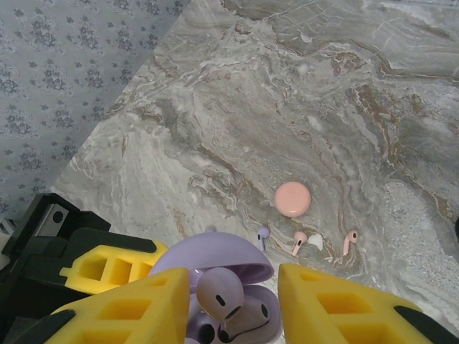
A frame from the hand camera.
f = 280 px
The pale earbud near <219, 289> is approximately 17 millimetres in width.
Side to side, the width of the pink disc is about 48 millimetres.
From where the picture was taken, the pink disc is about 380 millimetres away.
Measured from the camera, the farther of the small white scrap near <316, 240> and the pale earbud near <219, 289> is the small white scrap.
